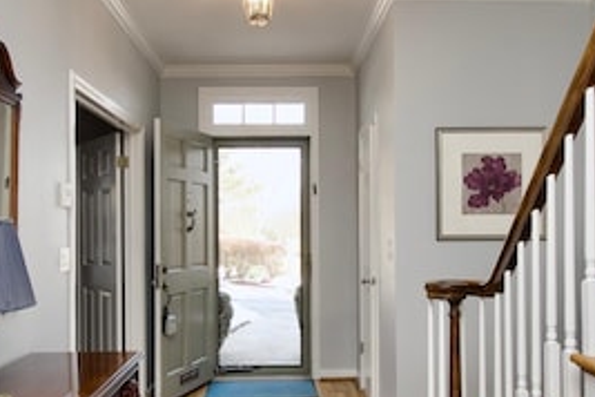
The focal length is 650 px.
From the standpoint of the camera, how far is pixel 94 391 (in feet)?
6.07

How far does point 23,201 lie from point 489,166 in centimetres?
251

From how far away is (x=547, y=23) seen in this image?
3819mm

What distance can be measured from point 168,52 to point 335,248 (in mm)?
2081

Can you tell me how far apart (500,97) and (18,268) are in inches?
115

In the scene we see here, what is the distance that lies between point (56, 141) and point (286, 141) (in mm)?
2902

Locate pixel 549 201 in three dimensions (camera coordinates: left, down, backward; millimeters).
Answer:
(-722, 11, -1902)

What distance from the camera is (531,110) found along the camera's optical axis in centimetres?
379

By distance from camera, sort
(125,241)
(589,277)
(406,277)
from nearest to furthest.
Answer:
(589,277)
(406,277)
(125,241)

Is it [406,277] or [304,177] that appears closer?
[406,277]

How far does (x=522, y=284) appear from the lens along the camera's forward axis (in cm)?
208

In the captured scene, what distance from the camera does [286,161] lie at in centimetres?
688

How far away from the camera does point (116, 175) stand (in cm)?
435

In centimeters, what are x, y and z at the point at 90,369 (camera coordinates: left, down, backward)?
(69, 57, -214)

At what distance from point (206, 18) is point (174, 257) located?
1.68 meters

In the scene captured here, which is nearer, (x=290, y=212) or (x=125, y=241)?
(x=125, y=241)

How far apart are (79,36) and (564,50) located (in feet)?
8.83

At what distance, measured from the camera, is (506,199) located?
12.3 feet

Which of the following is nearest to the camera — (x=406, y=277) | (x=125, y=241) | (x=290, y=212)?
(x=406, y=277)

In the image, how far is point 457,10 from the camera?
3773 mm

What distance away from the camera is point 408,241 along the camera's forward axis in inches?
147

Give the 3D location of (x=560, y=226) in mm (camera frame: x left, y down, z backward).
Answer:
(-1342, 145, -3388)

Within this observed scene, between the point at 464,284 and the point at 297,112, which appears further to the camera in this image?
the point at 297,112
